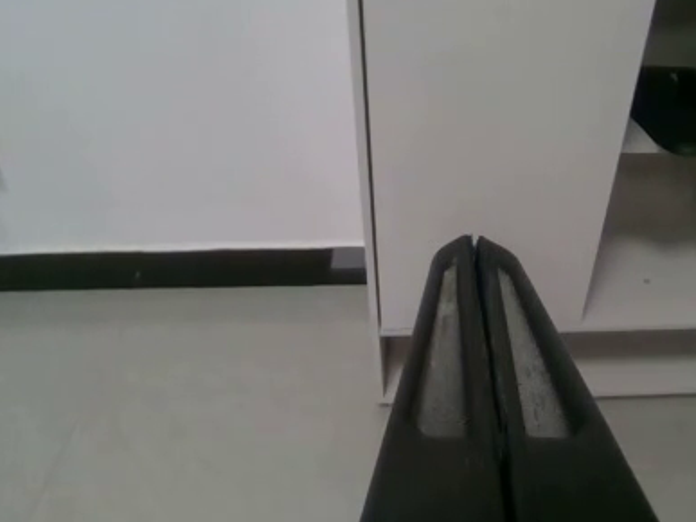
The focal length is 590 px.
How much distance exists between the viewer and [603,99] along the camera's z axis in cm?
50.7

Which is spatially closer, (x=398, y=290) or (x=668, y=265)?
(x=398, y=290)

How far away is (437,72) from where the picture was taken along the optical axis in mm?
497

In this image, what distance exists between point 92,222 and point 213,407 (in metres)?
0.353

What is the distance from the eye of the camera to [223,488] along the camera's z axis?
72.5 centimetres

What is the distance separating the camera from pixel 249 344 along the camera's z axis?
90.6 cm

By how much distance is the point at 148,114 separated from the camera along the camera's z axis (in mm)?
843

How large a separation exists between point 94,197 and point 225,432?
0.406 metres

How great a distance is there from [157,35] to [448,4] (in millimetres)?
450

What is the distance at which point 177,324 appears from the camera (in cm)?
94.9

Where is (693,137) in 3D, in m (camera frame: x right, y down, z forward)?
(0.363, -0.131, 0.584)

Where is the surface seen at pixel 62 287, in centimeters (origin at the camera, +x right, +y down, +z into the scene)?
(-45.8, 4.4, 102.2)

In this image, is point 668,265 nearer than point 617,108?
No

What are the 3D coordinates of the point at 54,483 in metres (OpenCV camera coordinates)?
(-0.353, 0.271, 0.758)

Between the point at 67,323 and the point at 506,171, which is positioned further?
the point at 67,323

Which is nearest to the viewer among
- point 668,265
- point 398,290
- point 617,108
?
point 617,108

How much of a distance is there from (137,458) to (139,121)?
0.443 meters

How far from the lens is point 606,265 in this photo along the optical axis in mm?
770

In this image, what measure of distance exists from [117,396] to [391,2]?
0.650 metres

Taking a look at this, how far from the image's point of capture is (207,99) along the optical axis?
82.4 centimetres

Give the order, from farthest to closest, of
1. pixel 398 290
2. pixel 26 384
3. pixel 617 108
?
pixel 26 384 > pixel 398 290 > pixel 617 108

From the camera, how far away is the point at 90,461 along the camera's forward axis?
2.549 feet

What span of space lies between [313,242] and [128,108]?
12.38 inches
